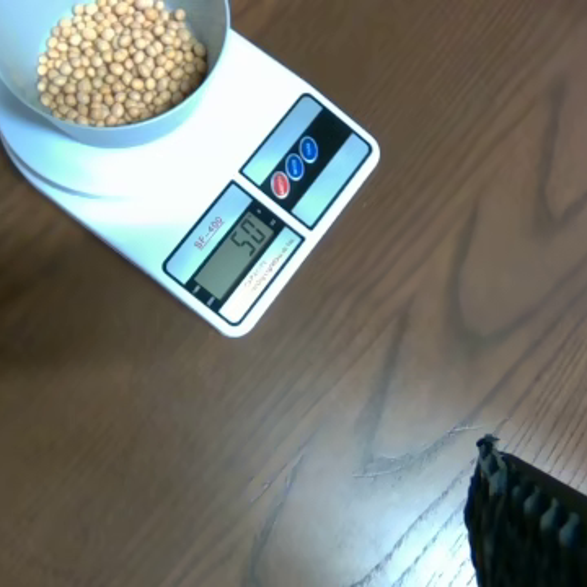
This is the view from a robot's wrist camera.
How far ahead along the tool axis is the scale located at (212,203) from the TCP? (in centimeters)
Roughly 22.8 cm ahead of the tips.
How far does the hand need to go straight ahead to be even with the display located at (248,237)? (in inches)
About 8.7 in along the axis.
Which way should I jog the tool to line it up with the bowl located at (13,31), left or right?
Left, that's it.
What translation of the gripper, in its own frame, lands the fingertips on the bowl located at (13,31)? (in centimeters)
It's 10.8 cm to the left, 7.4 cm up and 23.0 cm forward.
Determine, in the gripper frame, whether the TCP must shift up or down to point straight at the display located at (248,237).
It's down.
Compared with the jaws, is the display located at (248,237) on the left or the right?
right
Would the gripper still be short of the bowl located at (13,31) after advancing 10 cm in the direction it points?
yes
